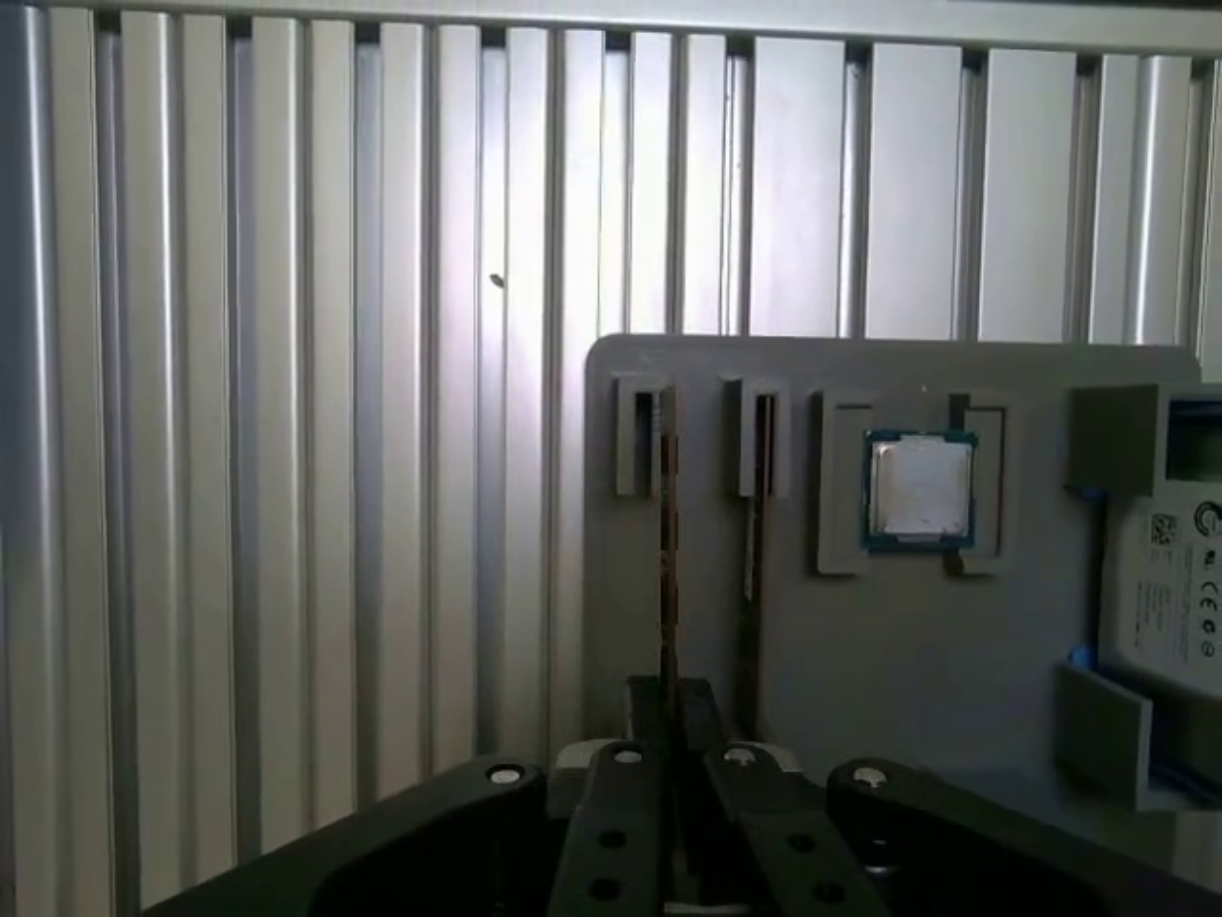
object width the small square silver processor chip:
3 cm
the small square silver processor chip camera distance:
23 cm
